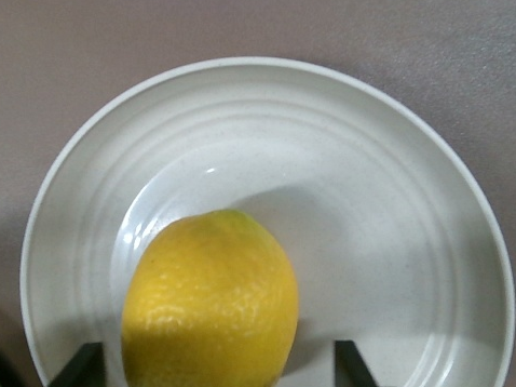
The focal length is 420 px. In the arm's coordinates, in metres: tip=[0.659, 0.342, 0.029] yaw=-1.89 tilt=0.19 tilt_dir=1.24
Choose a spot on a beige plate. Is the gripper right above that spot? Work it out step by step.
Beige plate: at (385, 217)
Going straight down, the gripper lands at: (220, 349)
Offset right in the image ~ 0.063 m
Offset up in the image ~ 0.050 m
Image right, in the arm's axes = (cos(yaw), sin(yaw)) = (cos(-1.89), sin(-1.89)) = (-0.314, -0.949)
Image up, in the arm's axes = (-sin(yaw), cos(yaw)) = (0.949, -0.314)
Move = offset right * image right + offset up * image up = 0.063 * (-0.314, -0.949) + 0.050 * (0.949, -0.314) = (0.028, -0.075) m
Target = tip + move = (0.659, 0.342) + (0.028, -0.075) = (0.687, 0.267) m
Distance to move = sqrt(0.028**2 + (-0.075)**2) = 0.080 m
Lined up (within 0.02 m)? 0.080 >= 0.02, so no
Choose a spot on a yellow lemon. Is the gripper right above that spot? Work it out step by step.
Yellow lemon: at (209, 335)
Going straight down, the gripper lands at: (220, 349)
Offset right in the image ~ 0.005 m, after correcting for the viewing angle (in raw pixels, the point is left of the landing spot)
Offset up in the image ~ 0.022 m
Image right, in the arm's axes = (cos(yaw), sin(yaw)) = (cos(-1.89), sin(-1.89)) = (-0.314, -0.949)
Image up, in the arm's axes = (-sin(yaw), cos(yaw)) = (0.949, -0.314)
Move = offset right * image right + offset up * image up = 0.005 * (-0.314, -0.949) + 0.022 * (0.949, -0.314) = (0.019, -0.012) m
Target = tip + move = (0.659, 0.342) + (0.019, -0.012) = (0.678, 0.330) m
Distance to move = sqrt(0.019**2 + (-0.012)**2) = 0.022 m
Lined up (within 0.02 m)? 0.022 >= 0.02, so no
